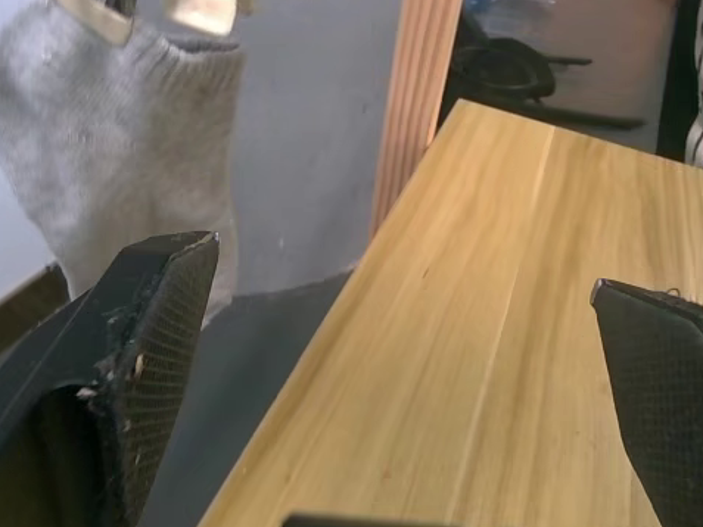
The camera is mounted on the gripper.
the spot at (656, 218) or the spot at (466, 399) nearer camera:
the spot at (466, 399)
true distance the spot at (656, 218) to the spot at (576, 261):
0.098m
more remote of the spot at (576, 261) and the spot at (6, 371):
the spot at (576, 261)
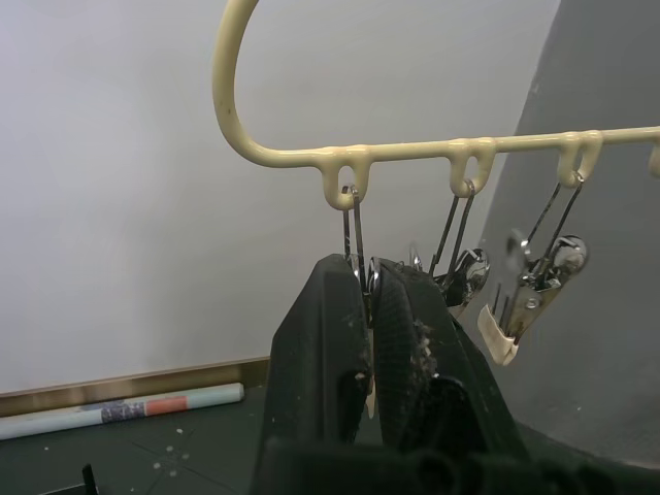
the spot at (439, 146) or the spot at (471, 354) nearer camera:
the spot at (471, 354)
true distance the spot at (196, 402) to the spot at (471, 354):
1.068m
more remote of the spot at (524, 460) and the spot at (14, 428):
the spot at (14, 428)
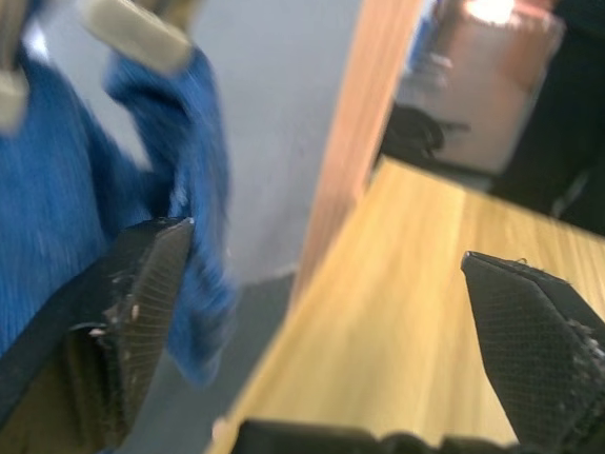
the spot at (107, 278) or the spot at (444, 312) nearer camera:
the spot at (107, 278)
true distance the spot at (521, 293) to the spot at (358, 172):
0.311m
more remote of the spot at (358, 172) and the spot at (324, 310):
the spot at (358, 172)
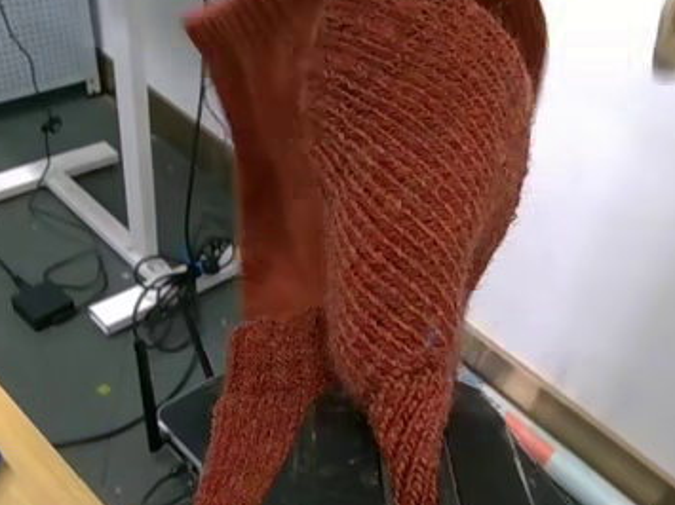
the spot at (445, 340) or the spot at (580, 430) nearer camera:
the spot at (445, 340)
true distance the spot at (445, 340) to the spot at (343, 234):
0.016m
